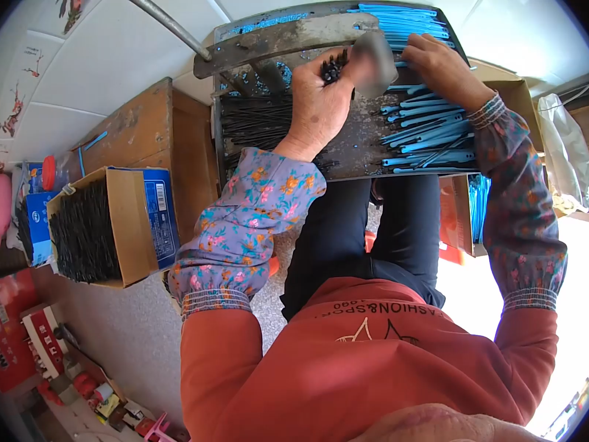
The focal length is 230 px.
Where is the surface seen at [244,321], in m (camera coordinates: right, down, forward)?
(-0.053, 0.106, 0.219)

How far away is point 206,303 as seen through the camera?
0.701ft

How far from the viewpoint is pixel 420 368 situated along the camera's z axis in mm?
141

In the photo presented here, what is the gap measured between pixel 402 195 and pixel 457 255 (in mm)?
459

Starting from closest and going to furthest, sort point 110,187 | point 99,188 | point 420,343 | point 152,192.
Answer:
point 420,343 < point 110,187 < point 99,188 < point 152,192

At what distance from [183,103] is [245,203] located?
44.9 cm

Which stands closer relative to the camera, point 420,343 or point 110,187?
point 420,343

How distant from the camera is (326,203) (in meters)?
0.429

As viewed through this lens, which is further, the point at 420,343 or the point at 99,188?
the point at 99,188

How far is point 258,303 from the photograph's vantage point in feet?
3.539

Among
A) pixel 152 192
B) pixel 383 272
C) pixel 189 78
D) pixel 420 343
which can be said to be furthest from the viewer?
pixel 189 78

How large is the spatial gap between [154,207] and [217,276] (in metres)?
0.224

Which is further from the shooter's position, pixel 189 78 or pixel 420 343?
pixel 189 78

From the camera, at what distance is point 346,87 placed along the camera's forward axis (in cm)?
18.2

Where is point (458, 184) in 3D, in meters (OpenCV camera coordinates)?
(0.384, -0.087, 0.424)

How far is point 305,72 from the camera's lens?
0.180 meters

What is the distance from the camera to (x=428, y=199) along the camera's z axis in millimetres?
372

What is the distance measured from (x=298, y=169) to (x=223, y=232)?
10.1cm

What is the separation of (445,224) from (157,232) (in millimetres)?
693

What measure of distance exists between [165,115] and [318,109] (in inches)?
14.64

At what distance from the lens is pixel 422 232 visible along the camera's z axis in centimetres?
38.8

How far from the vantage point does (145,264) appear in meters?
0.309

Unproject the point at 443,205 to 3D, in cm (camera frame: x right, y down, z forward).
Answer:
(41.2, -4.4, 52.7)
